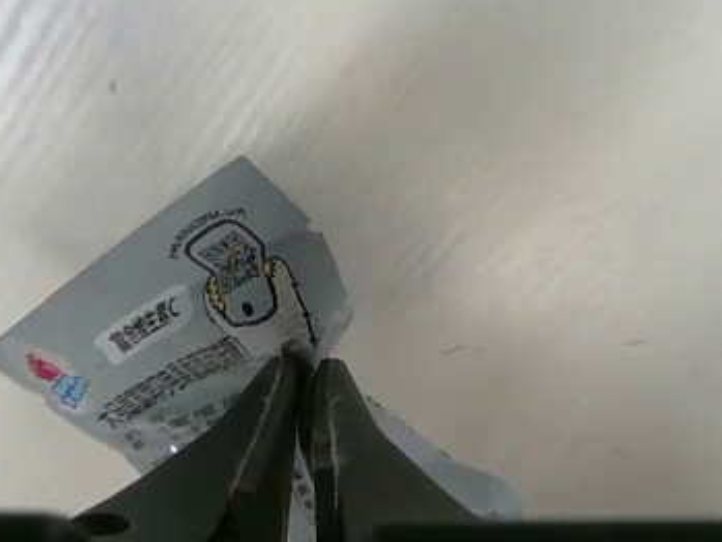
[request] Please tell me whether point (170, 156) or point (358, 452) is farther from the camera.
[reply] point (170, 156)
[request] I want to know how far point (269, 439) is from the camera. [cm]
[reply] 10.4
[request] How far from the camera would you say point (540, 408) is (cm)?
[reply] 24.8
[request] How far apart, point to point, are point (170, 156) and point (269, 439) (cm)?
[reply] 12.3
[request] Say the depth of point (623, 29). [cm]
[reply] 21.6
